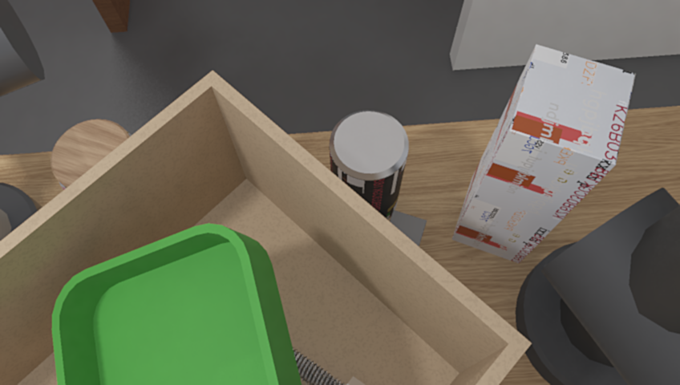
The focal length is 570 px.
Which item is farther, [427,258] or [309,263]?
[309,263]

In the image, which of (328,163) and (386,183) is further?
(328,163)

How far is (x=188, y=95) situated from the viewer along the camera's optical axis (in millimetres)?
428

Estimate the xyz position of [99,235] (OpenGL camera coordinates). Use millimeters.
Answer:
(-191, -34, -449)

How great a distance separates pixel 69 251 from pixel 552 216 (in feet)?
1.225

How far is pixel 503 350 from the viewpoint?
351 mm

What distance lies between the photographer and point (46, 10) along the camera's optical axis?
1.561 metres

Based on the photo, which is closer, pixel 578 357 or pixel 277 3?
pixel 578 357

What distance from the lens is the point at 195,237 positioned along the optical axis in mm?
404

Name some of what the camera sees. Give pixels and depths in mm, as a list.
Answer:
- can (370,157): 460 mm
- box (544,151): 369 mm

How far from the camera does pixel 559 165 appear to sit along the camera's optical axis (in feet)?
1.235

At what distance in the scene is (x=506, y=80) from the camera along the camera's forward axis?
1.456m

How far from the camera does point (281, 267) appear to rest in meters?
0.546

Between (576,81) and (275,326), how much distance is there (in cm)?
25.9

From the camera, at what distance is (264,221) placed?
56.5 centimetres

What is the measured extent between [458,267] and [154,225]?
28.7 cm

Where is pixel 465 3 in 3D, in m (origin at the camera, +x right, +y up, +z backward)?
(0.287, 0.432, -1.296)

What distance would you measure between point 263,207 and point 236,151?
0.071 metres
